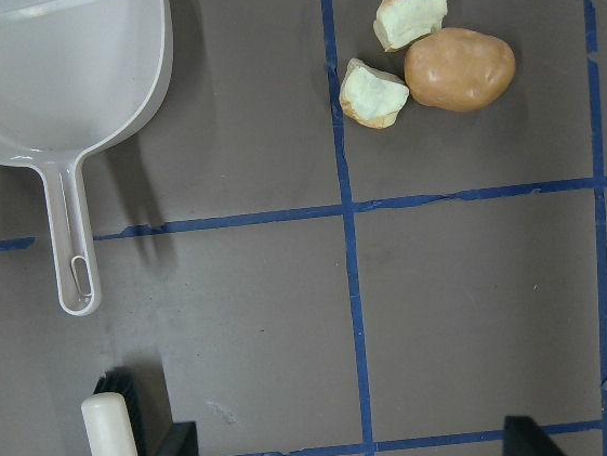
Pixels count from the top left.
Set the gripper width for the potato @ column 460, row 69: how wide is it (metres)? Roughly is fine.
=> 0.09 m
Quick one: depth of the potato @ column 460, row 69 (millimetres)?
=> 423 mm
